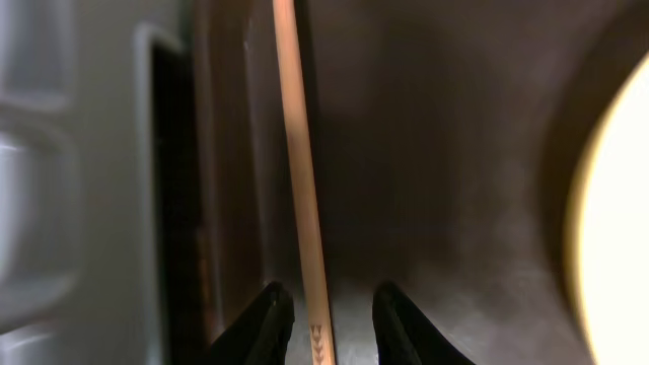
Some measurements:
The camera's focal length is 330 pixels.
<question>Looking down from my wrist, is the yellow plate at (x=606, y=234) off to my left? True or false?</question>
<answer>false</answer>
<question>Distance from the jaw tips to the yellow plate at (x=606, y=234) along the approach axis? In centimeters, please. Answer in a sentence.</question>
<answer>To be level with the yellow plate at (x=606, y=234), the gripper must still advance 1.7 centimetres.</answer>
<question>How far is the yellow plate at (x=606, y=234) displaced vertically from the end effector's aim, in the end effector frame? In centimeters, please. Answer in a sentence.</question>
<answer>Viewed through the wrist-mounted camera, the yellow plate at (x=606, y=234) is displaced vertically from the gripper's boresight by 1.1 centimetres up.</answer>
